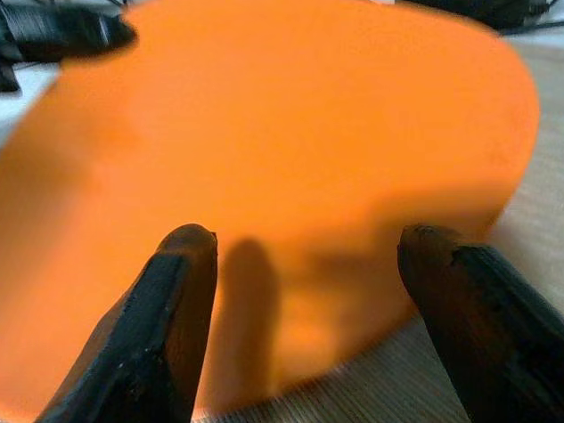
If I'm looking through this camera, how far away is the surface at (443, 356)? Roughly 8.2 cm
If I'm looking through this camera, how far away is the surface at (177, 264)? Roughly 7.3 cm
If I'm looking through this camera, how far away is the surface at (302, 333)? Roughly 10.2 cm
